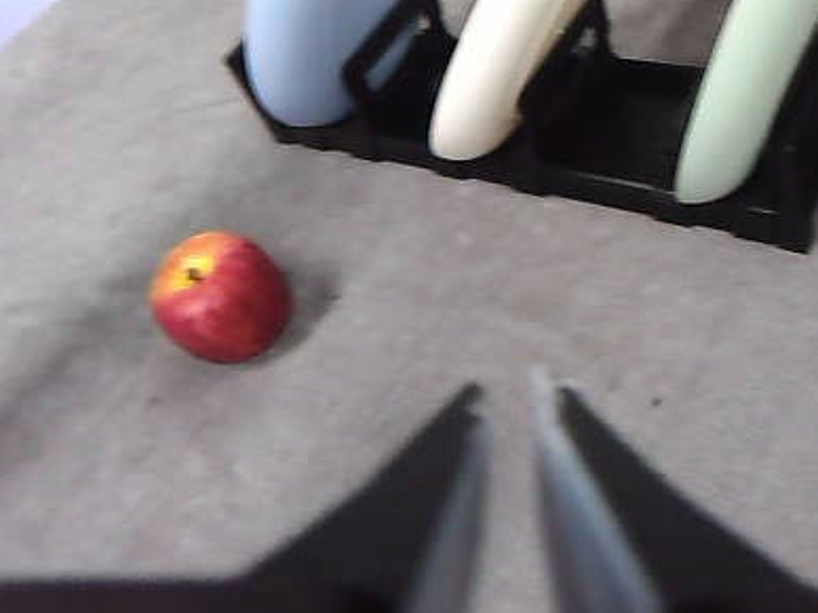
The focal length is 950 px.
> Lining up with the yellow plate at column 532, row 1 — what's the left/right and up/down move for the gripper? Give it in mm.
That's 4 millimetres right and 2 millimetres up.
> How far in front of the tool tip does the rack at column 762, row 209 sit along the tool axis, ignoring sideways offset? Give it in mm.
Something like 348 millimetres.
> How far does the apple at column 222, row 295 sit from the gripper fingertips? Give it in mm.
Distance is 421 millimetres.
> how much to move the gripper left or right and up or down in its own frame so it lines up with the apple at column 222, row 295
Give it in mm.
You'd move 166 millimetres left and 156 millimetres down.
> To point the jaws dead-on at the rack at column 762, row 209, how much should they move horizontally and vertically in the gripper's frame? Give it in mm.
Move 123 millimetres right and 103 millimetres down.
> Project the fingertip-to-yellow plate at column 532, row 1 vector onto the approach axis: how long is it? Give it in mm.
Around 367 millimetres forward.
